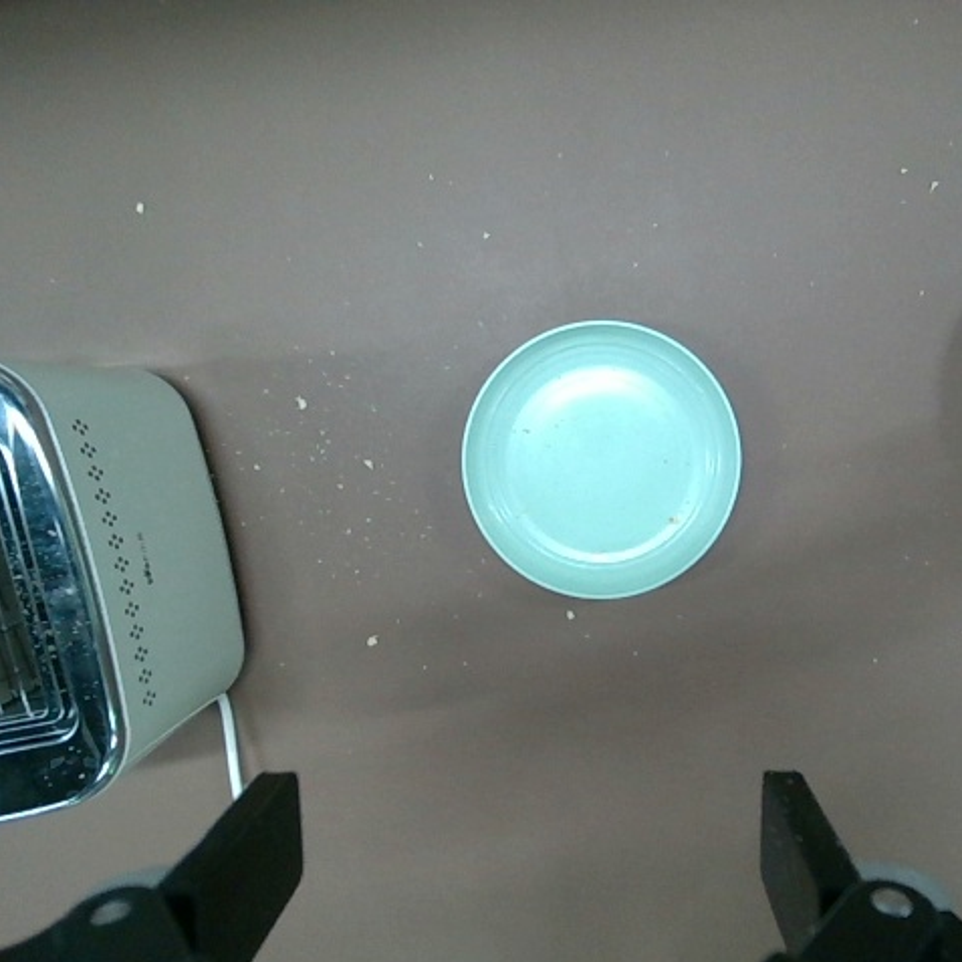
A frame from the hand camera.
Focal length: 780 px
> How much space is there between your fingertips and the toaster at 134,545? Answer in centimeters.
38.3 cm.
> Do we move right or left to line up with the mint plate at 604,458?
Right.
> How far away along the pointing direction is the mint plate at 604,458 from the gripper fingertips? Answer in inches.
16.4 in.
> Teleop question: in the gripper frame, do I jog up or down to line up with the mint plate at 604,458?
Up.
